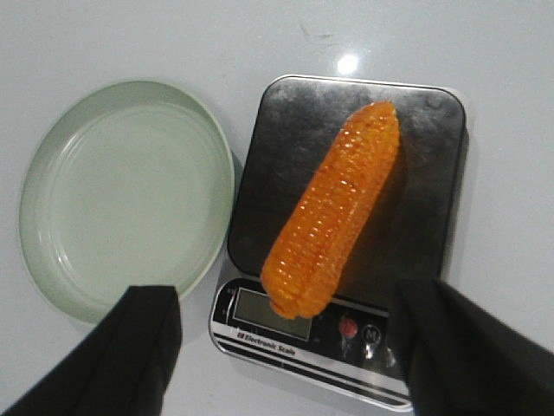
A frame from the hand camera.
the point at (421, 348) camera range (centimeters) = 9.0
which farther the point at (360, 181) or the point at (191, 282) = point at (191, 282)
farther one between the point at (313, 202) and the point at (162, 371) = point at (313, 202)
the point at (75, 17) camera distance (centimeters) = 43.0
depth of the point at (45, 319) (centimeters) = 36.6
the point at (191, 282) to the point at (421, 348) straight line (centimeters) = 23.6
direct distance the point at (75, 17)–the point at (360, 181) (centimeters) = 35.7
